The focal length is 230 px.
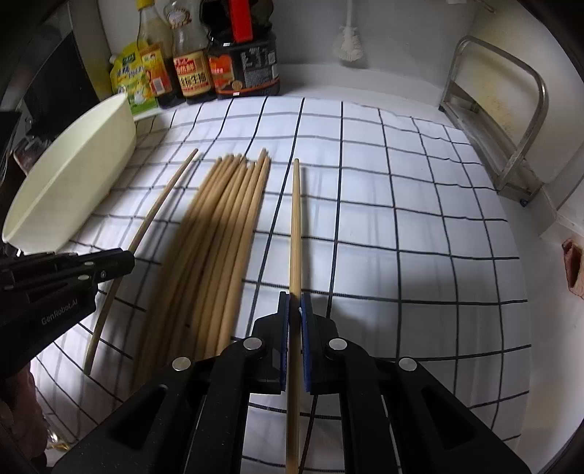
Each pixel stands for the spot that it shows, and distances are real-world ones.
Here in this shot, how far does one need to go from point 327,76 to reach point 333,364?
0.395m

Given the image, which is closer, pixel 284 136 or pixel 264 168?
pixel 264 168

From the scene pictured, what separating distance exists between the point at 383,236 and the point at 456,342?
9.6 centimetres

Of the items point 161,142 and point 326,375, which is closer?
point 326,375

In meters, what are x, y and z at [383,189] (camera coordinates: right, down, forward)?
(0.078, -0.051, 0.178)

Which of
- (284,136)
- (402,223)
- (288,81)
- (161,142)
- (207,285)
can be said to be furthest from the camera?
(288,81)

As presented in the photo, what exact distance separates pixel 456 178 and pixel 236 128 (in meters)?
0.247

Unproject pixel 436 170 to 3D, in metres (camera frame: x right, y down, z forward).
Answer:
(0.145, -0.079, 0.183)

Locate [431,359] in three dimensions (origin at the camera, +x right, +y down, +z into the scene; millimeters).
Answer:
(89, 71, 112)

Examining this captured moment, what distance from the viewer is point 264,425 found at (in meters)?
0.100

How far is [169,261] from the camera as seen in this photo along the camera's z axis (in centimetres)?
15.1

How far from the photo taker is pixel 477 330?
4.44 inches

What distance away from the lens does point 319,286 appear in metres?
0.142

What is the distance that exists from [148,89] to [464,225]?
54.1cm

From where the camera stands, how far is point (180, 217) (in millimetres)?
174

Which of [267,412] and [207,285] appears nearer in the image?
[267,412]

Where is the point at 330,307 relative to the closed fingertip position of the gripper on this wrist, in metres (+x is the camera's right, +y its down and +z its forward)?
(0.022, 0.000, 0.006)

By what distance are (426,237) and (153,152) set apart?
0.318 m

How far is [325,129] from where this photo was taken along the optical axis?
21.2 centimetres

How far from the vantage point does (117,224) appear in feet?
0.579

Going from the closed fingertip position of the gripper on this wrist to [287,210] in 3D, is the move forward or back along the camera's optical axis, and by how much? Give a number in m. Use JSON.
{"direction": "forward", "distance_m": 0.043}

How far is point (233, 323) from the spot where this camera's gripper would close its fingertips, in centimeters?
4.0

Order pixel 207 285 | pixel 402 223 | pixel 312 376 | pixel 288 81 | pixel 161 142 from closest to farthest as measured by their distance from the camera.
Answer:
pixel 312 376
pixel 207 285
pixel 402 223
pixel 161 142
pixel 288 81

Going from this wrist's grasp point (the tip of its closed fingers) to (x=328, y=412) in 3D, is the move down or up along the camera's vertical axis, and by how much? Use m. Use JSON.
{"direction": "down", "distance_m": 0.058}

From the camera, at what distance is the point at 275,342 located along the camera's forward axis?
0.078m

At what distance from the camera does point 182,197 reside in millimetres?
185

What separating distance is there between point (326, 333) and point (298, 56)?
1.296 ft
